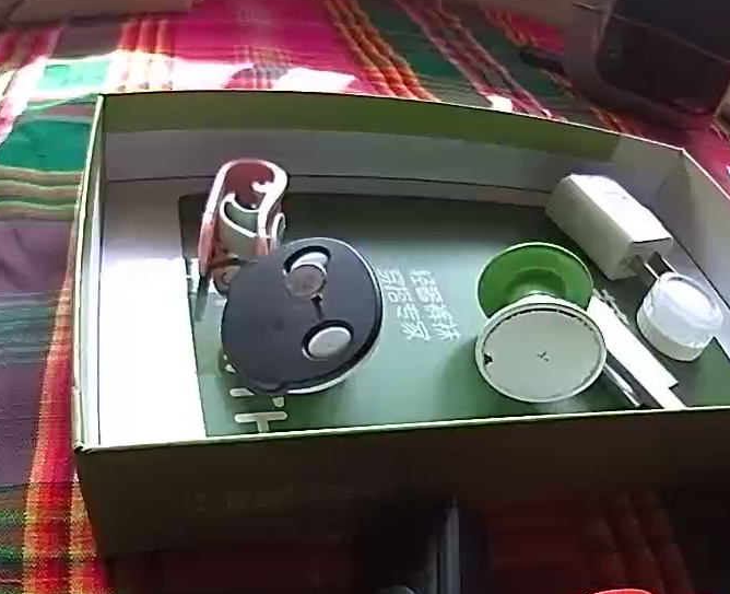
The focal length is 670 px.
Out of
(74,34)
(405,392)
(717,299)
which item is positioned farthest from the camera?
(74,34)

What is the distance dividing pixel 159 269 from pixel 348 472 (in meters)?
0.099

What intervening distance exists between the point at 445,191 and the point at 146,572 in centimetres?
18.2

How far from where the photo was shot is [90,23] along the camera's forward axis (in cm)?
36.2

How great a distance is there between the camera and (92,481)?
107 mm

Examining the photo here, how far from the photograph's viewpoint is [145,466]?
0.108 metres

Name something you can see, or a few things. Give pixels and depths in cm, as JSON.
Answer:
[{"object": "green-and-white spool", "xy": [537, 333], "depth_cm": 16.7}, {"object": "white charger", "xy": [608, 223], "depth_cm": 23.6}, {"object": "small white jar", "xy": [679, 316], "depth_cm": 20.9}, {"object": "black disc", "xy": [302, 316], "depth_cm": 16.4}]

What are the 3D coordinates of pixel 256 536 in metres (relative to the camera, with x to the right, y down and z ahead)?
(-0.023, 0.049, 0.132)

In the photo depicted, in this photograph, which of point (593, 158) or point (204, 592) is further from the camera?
point (593, 158)

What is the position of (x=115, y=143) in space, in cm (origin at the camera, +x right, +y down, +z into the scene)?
(-8.3, -5.6, 21.6)

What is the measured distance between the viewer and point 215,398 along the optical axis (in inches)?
6.30

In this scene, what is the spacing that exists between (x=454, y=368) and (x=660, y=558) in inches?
3.02

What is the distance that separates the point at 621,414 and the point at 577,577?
42 mm

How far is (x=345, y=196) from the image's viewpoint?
0.794 ft

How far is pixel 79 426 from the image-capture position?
0.105 meters

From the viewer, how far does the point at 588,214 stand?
0.798 feet

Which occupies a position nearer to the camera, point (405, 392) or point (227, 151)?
point (405, 392)

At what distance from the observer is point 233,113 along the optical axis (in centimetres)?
22.4
